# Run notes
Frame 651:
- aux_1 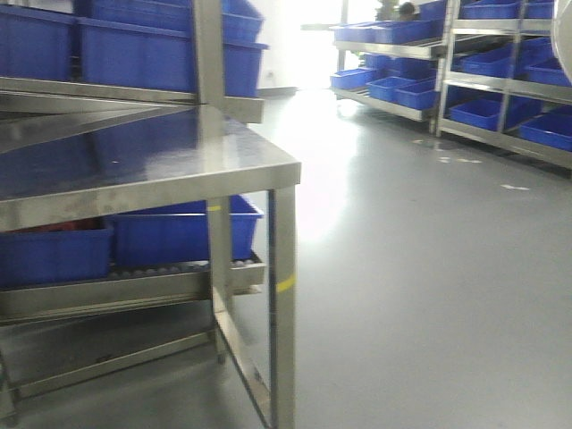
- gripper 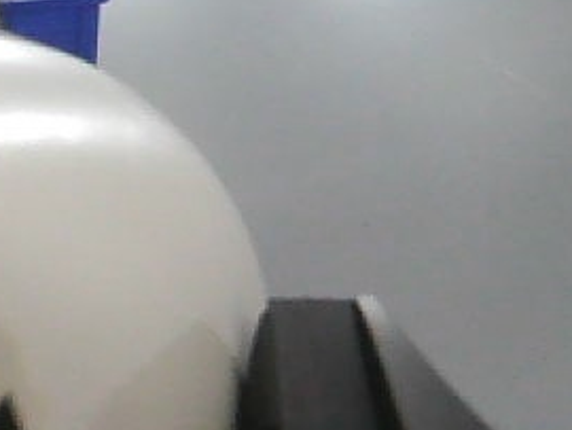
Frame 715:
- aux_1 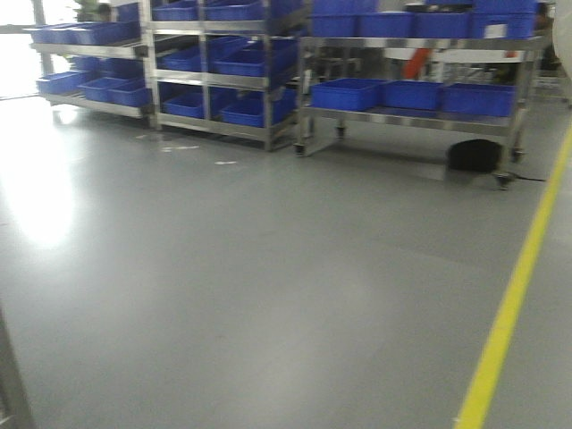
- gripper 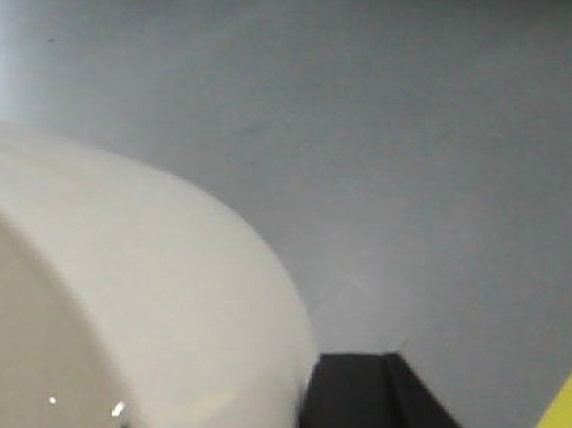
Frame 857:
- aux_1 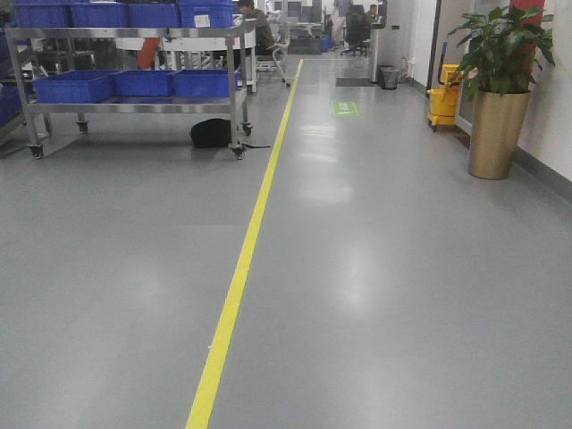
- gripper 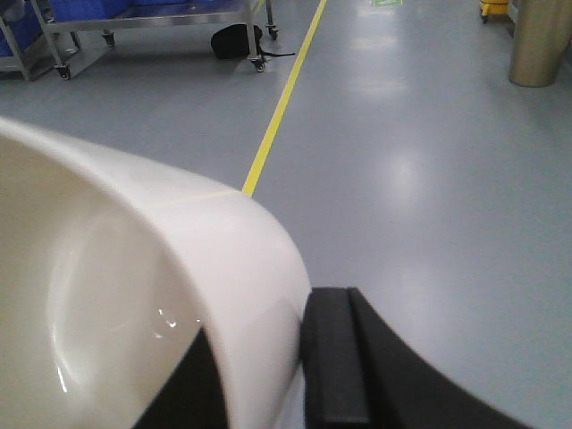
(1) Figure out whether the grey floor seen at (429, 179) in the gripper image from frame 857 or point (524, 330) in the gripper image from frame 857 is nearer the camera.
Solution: point (524, 330) in the gripper image from frame 857
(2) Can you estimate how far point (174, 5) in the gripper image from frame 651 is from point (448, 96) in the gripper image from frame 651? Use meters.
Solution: 0.60
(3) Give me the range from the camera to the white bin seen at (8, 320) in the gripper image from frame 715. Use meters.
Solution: 0.17
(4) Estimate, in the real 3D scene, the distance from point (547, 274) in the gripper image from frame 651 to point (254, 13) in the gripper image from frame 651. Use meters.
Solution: 0.82
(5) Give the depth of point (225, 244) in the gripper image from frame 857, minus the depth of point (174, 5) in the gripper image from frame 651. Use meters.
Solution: -1.96
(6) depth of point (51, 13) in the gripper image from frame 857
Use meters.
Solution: 3.11
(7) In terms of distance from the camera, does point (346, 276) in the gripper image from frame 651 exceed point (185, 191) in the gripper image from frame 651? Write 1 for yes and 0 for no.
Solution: 1
